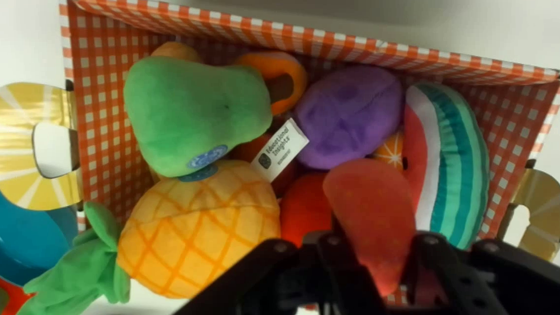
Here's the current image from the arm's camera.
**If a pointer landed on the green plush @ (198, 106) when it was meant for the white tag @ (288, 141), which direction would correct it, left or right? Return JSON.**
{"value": "right"}

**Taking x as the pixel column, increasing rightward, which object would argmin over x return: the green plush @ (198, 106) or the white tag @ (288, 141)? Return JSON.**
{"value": "the green plush"}

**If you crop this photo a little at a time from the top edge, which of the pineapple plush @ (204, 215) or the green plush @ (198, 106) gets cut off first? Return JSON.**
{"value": "the green plush"}

